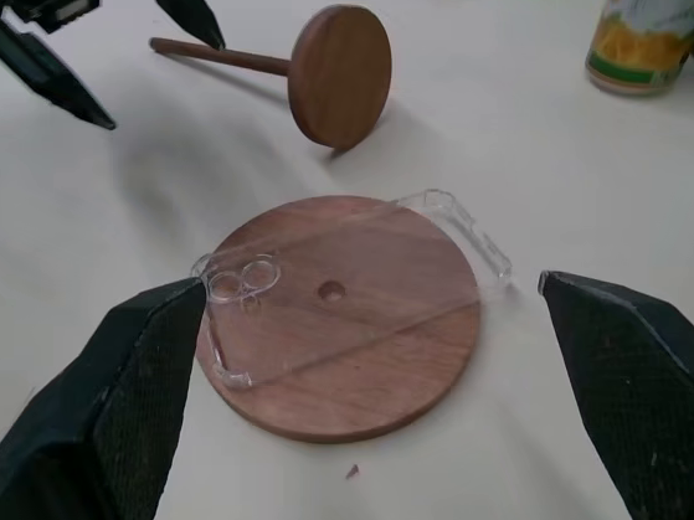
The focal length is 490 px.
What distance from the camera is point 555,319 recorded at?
101 mm

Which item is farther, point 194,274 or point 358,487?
point 194,274

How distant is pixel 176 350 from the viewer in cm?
8.3

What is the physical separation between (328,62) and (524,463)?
233mm

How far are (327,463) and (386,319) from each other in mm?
69

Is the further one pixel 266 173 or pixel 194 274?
pixel 266 173

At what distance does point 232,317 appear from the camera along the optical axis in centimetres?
23.5

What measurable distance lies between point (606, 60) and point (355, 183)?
0.684ft

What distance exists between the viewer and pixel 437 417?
21.0cm

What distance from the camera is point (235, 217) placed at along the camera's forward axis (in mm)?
294

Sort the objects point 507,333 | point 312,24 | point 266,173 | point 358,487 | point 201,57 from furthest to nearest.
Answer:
point 201,57 → point 266,173 → point 312,24 → point 507,333 → point 358,487

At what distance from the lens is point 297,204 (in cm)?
28.6

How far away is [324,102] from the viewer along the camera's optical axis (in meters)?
0.299

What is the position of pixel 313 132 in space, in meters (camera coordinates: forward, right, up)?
(0.303, -0.021, 0.080)

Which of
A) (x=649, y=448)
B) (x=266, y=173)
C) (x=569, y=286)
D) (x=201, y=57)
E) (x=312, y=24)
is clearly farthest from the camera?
(x=201, y=57)

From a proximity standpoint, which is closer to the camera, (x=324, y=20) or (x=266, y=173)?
(x=324, y=20)

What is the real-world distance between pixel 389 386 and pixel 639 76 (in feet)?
0.971

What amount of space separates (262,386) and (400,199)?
0.144 meters

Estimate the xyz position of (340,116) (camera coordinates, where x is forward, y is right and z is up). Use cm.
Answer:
(31.3, -0.4, 9.3)

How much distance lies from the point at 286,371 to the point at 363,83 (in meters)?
0.195

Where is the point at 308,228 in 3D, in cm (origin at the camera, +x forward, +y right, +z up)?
(27.2, -2.2, 1.7)

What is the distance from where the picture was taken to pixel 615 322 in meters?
0.080

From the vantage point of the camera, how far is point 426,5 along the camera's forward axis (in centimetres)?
48.1
